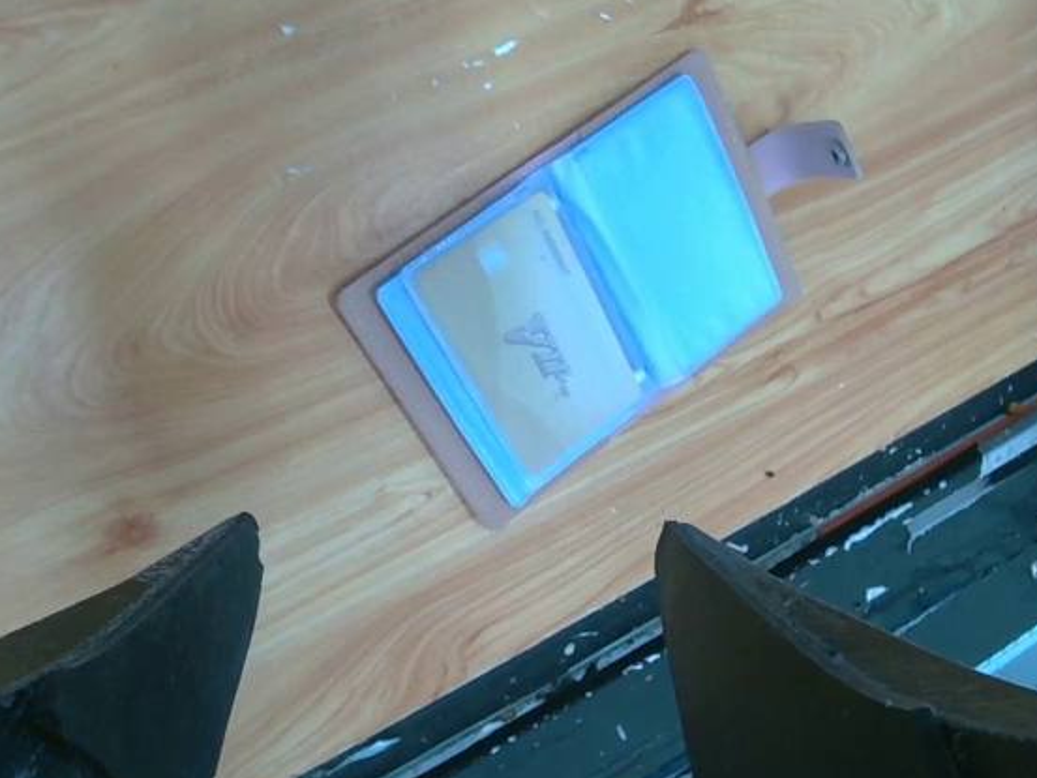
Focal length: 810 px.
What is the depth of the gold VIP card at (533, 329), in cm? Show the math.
Actual size ≈ 8.7 cm
Edge pixels: (474, 233), (598, 434)
Size in the image = √((598 - 474)² + (434 - 233)²) = 236 px
Depth = focal length × actual size / size in the image = 810 × 8.7 / 236 = 29.9 cm
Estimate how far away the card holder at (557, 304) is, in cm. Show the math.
Actual size ≈ 17.8 cm
Edge pixels: (410, 416), (828, 121)
Size in the image = √((828 - 410)² + (416 - 121)²) = 512 px
Depth = focal length × actual size / size in the image = 810 × 17.8 / 512 = 28.2 cm
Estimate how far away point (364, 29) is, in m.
0.245
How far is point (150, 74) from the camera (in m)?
0.228
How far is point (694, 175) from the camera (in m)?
0.288
